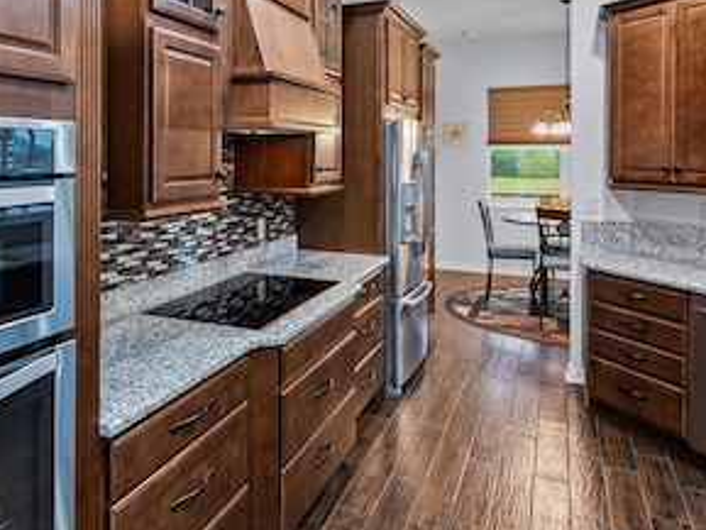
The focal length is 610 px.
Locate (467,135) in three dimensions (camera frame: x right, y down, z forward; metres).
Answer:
(1.39, -1.72, 7.99)

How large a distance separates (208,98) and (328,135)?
3.83 feet

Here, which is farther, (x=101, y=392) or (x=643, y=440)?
(x=643, y=440)

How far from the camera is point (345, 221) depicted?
395 cm

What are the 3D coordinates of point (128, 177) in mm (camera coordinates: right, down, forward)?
(-720, -281, 1822)

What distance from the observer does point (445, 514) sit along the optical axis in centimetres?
292

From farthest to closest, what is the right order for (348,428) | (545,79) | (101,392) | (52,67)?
(545,79) → (348,428) → (101,392) → (52,67)

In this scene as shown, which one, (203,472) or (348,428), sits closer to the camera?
(203,472)

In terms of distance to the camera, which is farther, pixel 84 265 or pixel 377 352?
pixel 377 352

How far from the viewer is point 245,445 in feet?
7.20

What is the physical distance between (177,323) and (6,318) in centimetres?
117

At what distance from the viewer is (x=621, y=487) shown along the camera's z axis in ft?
10.8

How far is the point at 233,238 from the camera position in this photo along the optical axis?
3.28 m

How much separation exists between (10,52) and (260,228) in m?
2.53

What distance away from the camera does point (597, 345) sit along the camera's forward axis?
401 centimetres

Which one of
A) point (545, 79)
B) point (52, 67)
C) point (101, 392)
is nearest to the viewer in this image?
point (52, 67)

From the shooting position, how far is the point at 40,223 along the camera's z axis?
1168 millimetres

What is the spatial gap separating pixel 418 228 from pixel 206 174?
2.45 meters

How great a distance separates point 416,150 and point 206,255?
191cm

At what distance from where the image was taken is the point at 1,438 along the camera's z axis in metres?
1.16

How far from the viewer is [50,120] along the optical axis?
1.18 m

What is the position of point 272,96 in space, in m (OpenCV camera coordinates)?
(-0.33, -0.68, 2.33)

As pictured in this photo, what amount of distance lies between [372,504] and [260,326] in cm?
109
